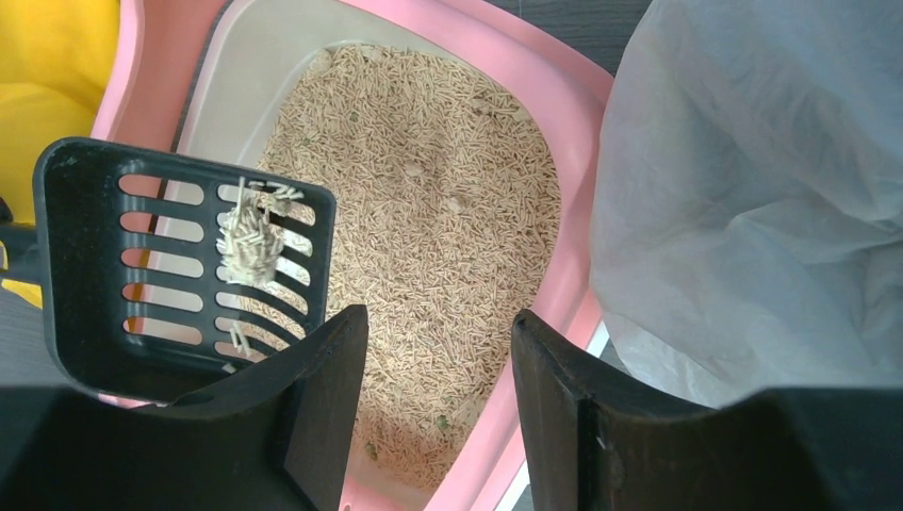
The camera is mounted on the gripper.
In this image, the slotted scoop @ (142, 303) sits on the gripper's left.
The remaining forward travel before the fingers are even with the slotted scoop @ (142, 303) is 3.0 cm.
